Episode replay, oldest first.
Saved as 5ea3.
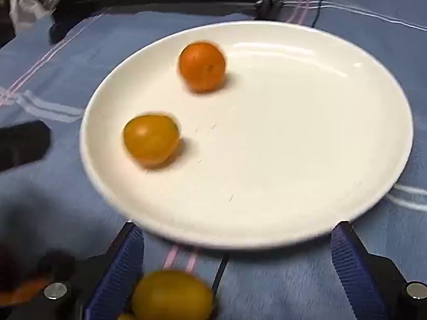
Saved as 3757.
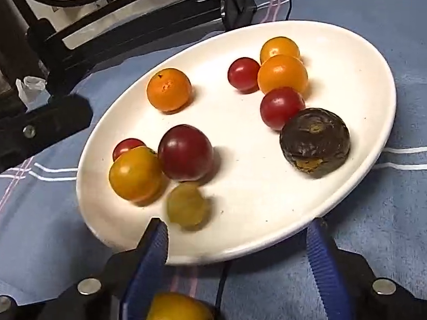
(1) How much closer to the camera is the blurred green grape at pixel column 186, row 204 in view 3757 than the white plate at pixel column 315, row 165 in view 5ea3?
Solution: 38 millimetres.
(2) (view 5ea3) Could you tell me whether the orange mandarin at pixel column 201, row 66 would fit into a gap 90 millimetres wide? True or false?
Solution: True.
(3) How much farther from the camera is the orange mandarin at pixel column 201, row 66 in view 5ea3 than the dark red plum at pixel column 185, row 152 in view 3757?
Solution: 67 millimetres.
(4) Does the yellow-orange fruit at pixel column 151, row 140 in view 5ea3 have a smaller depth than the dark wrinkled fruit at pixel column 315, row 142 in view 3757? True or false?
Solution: False.
